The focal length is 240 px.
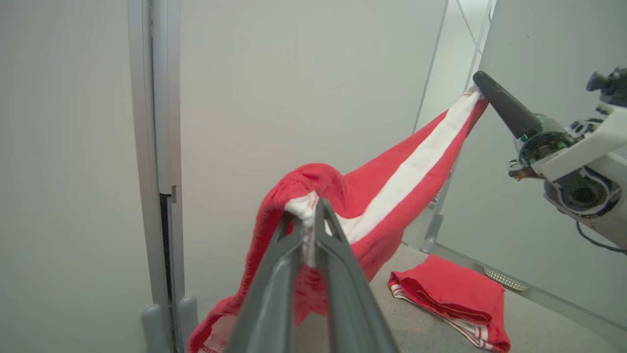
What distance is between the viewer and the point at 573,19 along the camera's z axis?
0.648m

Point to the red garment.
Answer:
[406, 171]

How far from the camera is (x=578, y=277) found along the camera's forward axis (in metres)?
0.736

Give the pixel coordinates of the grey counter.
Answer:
(548, 334)

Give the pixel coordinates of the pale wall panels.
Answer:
(73,147)
